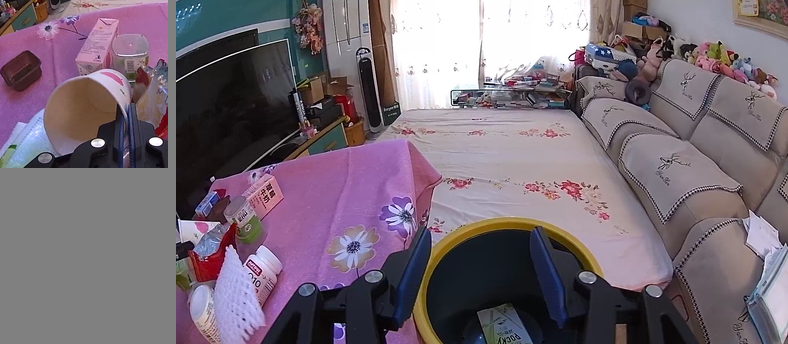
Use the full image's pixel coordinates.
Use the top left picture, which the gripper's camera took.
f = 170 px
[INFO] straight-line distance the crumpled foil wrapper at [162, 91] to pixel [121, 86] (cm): 3.3
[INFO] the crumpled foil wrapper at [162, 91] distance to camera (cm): 12.1
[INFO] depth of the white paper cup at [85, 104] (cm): 15.5
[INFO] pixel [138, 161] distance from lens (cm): 6.8
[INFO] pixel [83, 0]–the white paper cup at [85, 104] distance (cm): 204.2
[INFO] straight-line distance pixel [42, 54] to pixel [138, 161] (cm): 30.5
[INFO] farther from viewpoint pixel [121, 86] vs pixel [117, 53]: pixel [117, 53]
